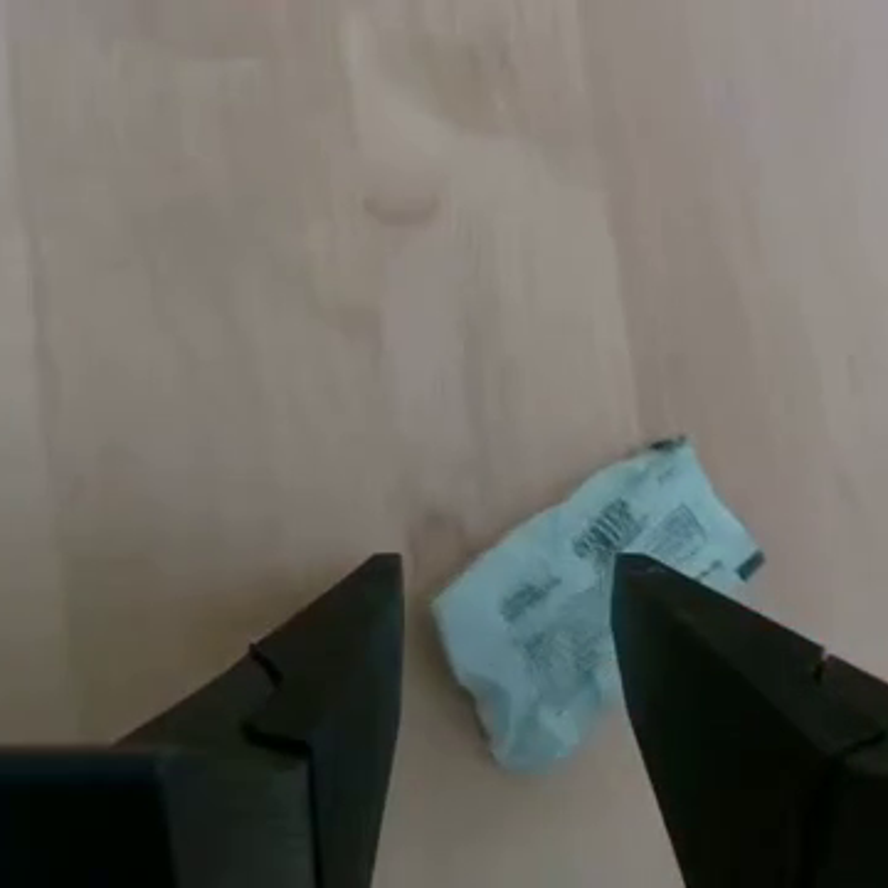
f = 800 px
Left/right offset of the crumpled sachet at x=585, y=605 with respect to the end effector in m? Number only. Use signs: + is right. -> +0.015
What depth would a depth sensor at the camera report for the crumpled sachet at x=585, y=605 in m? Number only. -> 0.130
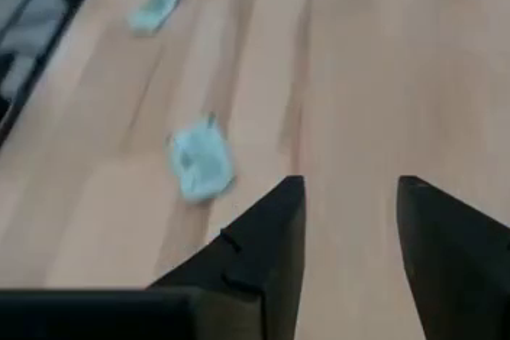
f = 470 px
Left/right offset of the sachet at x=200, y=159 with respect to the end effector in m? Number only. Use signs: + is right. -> -0.071
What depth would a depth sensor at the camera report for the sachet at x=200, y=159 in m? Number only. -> 0.277
